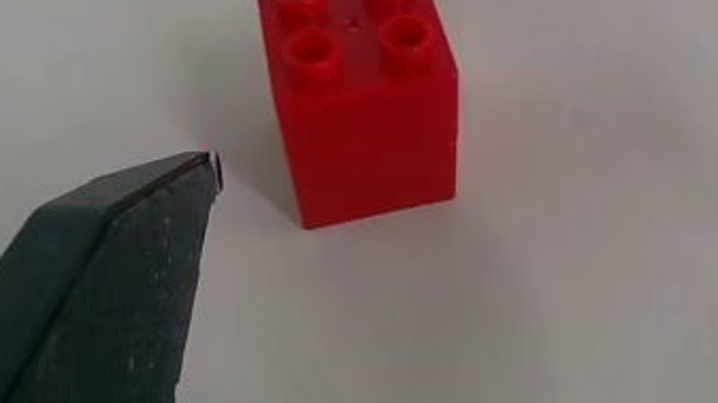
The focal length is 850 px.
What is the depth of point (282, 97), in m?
0.136
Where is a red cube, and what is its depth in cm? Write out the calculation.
Location: (359, 88)
Endpoints: (274, 105), (457, 70)
Apparent span = sqrt((457 - 274)^2 + (105 - 70)^2) = 186 px
True span ≈ 3.0 cm
Distance = focal length * true span / apparent span = 850 * 3.0 / 186 = 13.7 cm
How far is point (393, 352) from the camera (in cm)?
14.3
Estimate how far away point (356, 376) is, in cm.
13.9
